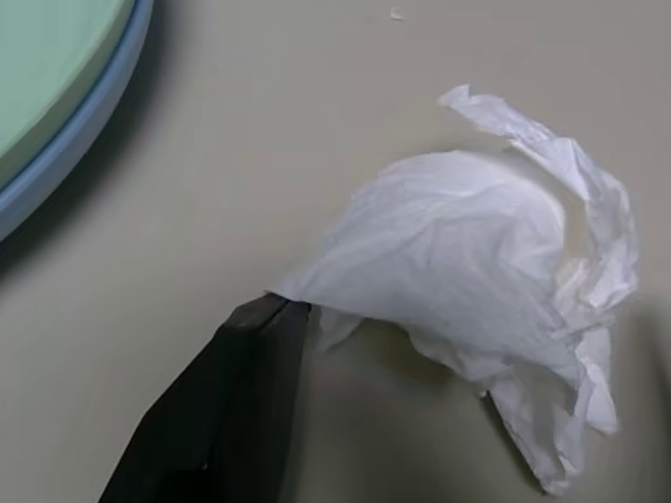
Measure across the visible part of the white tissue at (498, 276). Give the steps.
Physical span ≈ 4.3 cm
Edge pixels: (442, 363), (581, 149)
Apparent span = √((581 − 442)² + (363 − 149)²) = 255 px
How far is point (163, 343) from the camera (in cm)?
13.1
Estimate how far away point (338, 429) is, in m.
0.124
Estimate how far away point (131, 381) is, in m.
0.128
